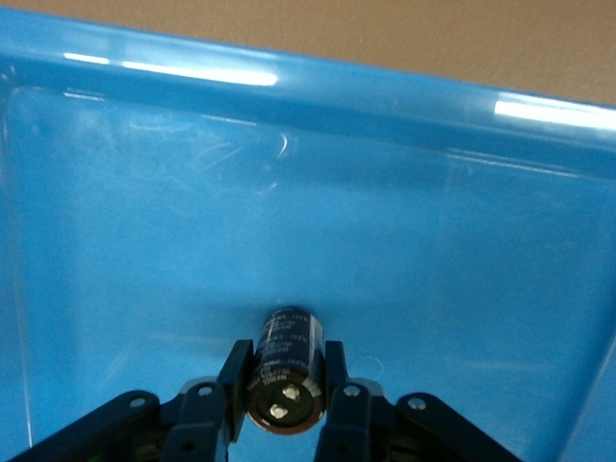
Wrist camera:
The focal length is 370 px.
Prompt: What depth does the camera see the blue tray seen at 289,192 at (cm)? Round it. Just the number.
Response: 16

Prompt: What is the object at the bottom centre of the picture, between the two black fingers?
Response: a capacitor

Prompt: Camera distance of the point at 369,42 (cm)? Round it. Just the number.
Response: 14

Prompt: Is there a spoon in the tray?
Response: No, there is no spoon in the tray.

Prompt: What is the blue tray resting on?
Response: The blue tray is on a plain brown surface.

